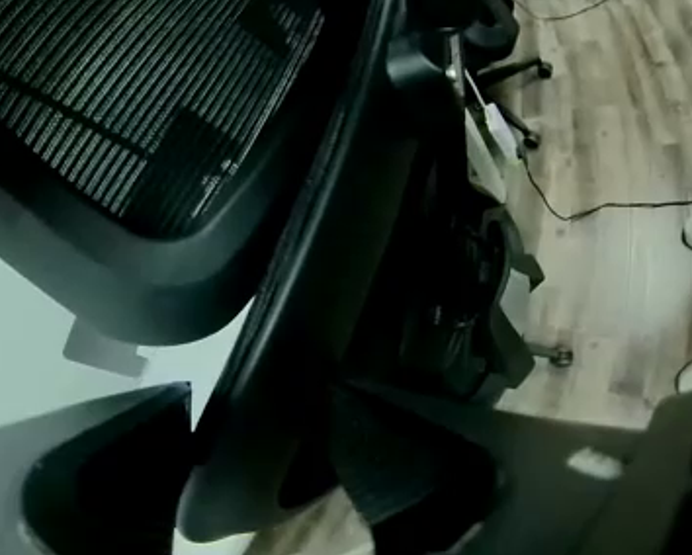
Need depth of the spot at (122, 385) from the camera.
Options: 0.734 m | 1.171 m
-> 0.734 m
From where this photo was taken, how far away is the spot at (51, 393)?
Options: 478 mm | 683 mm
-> 683 mm
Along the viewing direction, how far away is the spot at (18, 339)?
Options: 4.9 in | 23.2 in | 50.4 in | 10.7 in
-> 23.2 in
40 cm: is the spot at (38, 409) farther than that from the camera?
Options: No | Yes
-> Yes
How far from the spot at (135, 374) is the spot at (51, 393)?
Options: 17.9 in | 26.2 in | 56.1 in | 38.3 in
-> 17.9 in
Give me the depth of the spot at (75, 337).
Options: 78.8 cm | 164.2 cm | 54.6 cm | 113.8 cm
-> 54.6 cm
